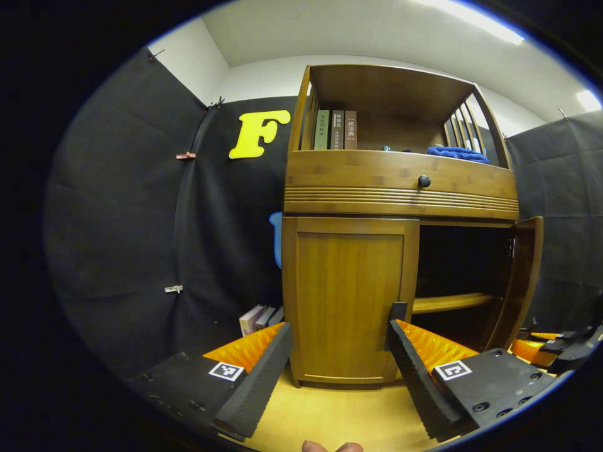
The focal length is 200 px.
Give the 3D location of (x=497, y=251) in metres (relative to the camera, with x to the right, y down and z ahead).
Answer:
(0.514, 0.077, 0.341)

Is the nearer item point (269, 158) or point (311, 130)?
point (311, 130)

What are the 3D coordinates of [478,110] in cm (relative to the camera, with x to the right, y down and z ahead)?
(108.3, -89.5, 70.2)

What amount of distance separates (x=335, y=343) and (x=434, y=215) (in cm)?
40.3

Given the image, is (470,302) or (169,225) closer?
(470,302)

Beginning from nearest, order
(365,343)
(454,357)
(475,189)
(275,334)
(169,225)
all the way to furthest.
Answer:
(454,357) → (275,334) → (475,189) → (365,343) → (169,225)

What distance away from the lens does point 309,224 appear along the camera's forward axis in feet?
1.341

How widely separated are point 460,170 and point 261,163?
0.812m

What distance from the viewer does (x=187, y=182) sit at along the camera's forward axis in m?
0.900

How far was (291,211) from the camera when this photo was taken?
0.418 metres

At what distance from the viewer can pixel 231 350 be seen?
0.322 feet

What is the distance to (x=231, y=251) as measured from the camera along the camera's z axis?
2.989 feet

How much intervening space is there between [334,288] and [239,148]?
0.876 metres

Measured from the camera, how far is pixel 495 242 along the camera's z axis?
1.163 feet

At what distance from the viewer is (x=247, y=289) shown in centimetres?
90.6

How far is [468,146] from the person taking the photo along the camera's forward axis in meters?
0.493

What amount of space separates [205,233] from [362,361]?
2.909 ft

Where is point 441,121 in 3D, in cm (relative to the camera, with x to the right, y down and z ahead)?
(61.7, -57.4, 64.8)

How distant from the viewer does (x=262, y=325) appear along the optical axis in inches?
22.73

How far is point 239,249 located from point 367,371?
76.1 centimetres

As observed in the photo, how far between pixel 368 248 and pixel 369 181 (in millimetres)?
159

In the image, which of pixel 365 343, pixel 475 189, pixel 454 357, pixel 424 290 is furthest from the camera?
pixel 424 290
